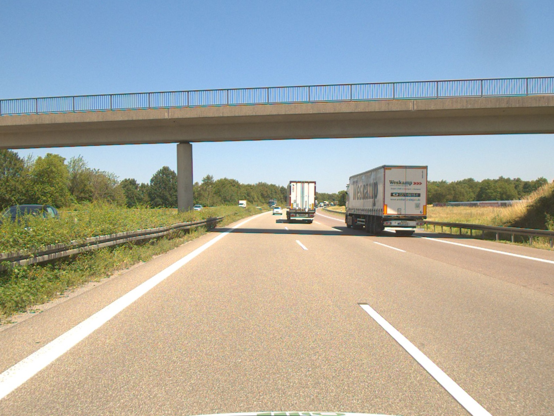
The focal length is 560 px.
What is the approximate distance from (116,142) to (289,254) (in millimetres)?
21222

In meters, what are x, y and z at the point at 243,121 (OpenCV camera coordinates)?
(-2.04, -5.05, 34.07)

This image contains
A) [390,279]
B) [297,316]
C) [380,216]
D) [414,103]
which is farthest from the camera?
[380,216]

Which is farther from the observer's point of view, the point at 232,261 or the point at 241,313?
the point at 232,261

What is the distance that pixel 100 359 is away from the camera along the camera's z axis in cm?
552

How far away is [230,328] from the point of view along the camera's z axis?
7072 millimetres

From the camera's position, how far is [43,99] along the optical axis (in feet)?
111

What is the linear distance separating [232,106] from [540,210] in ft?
69.2

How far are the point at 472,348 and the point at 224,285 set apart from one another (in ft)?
18.6

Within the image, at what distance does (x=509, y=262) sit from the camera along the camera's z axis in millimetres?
16845

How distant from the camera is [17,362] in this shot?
17.9ft

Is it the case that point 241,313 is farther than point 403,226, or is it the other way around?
point 403,226

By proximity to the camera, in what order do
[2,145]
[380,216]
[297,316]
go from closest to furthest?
[297,316] < [380,216] < [2,145]

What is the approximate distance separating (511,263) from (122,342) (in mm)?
13222

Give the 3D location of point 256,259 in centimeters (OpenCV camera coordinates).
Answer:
(-62, 144, 1649)

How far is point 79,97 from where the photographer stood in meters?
33.8

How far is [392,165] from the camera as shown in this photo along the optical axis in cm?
3162

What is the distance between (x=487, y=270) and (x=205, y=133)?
2342cm

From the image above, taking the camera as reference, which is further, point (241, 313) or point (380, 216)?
point (380, 216)

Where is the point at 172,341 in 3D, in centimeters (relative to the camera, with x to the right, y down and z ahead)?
(-117, 143, 626)

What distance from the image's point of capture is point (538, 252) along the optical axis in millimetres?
20867

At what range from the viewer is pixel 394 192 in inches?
1245

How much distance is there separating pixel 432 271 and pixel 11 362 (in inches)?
428
